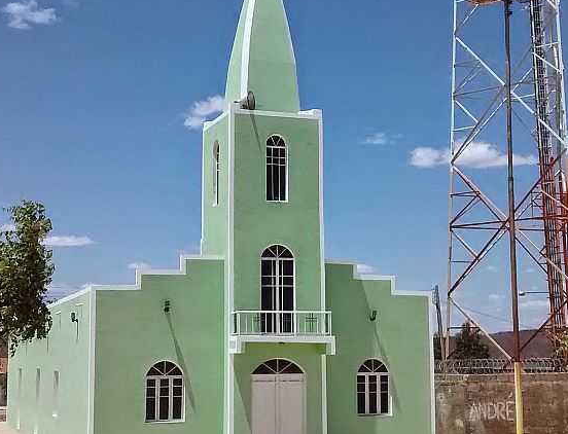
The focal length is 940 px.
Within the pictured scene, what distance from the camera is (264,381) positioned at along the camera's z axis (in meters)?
23.8

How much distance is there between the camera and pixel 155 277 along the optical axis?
2363 centimetres

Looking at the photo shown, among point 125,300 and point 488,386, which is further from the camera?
point 488,386

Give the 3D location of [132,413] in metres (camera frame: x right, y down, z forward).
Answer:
(-3.72, 4.83, 22.86)

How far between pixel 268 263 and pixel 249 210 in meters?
1.48

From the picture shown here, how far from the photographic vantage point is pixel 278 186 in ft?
81.3

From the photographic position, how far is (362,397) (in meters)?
25.4

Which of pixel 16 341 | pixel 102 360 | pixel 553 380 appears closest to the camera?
pixel 16 341

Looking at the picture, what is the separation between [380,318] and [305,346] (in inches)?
106

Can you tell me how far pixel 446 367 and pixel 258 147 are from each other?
1090 cm

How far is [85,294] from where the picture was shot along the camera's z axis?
2369cm

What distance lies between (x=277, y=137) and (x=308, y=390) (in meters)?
6.67

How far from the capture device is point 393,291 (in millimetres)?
26160

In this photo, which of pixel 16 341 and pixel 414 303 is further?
pixel 414 303

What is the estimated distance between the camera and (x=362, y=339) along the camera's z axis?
83.6 feet

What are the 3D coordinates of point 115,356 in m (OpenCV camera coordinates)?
(-4.13, 3.43, 22.89)

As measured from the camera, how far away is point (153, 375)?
917 inches

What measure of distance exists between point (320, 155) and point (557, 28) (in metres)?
11.4

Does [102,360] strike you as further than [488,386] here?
No

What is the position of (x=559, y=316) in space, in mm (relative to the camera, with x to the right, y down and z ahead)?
(9352, 3376, 32216)

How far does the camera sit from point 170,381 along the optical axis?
23.4 metres

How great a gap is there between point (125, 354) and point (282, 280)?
14.6 ft

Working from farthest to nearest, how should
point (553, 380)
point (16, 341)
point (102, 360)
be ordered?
point (553, 380), point (102, 360), point (16, 341)
